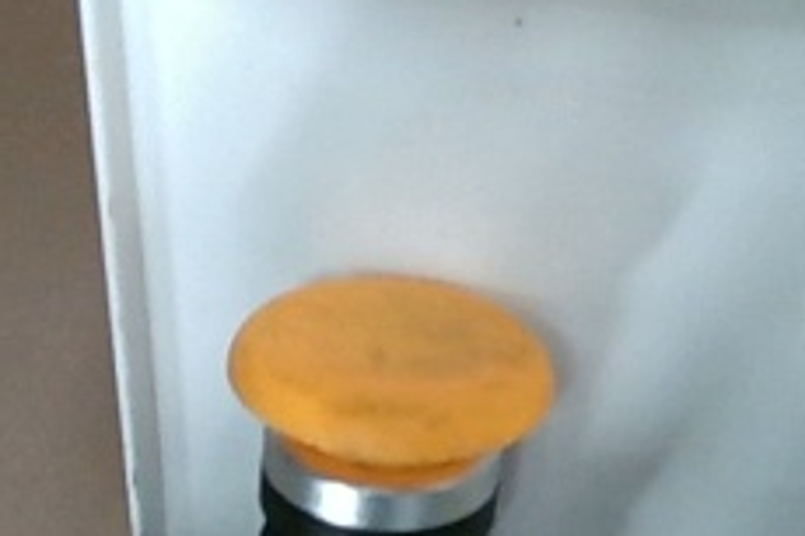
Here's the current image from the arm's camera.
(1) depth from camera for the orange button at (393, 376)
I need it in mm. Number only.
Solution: 167
